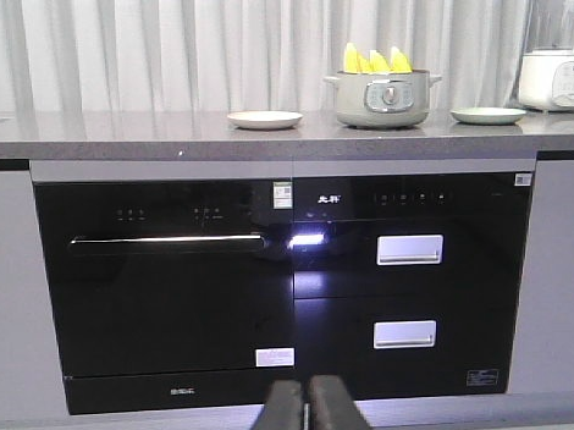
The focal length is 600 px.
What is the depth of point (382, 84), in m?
1.543
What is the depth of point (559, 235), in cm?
153.7
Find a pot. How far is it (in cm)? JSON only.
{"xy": [373, 100], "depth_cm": 155.3}
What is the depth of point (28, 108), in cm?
196.4
